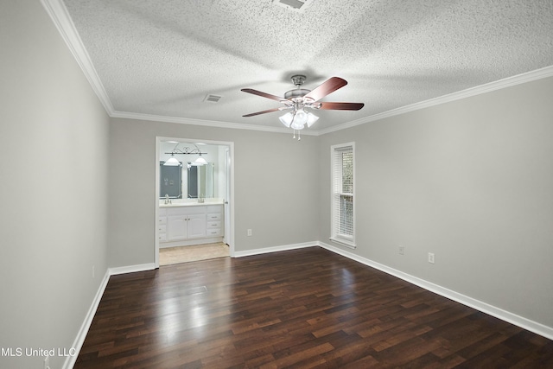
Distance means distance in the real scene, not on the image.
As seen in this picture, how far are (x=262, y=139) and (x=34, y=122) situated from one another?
3901mm

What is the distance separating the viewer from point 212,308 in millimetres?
2900

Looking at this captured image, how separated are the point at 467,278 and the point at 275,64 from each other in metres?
3.20

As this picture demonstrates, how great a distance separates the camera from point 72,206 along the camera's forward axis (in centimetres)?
202

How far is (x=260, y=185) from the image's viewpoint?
5070 millimetres

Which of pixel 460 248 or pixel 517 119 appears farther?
pixel 460 248

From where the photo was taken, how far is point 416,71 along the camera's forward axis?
98.5 inches

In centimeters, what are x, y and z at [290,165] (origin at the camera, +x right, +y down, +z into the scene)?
(29, -39, 534)

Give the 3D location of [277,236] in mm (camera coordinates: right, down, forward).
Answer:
(26, 1034, 5219)

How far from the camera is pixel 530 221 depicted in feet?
8.38

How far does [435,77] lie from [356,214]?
2575 millimetres

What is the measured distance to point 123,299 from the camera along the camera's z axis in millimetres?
3133

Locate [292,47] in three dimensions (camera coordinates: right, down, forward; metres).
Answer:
(0.13, -1.08, 2.06)

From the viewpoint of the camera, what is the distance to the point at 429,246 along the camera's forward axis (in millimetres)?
3457

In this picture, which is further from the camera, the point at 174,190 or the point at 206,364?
the point at 174,190

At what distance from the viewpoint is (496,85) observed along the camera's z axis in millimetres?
2754

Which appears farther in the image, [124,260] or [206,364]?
[124,260]

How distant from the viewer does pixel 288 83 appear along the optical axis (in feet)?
9.16

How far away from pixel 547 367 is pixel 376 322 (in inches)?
49.0

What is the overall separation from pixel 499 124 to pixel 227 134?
3.84 meters

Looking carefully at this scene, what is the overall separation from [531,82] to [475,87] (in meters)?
0.46

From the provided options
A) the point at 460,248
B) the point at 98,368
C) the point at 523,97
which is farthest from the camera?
the point at 460,248

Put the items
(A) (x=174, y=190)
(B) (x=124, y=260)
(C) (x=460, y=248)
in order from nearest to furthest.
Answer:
(C) (x=460, y=248), (B) (x=124, y=260), (A) (x=174, y=190)
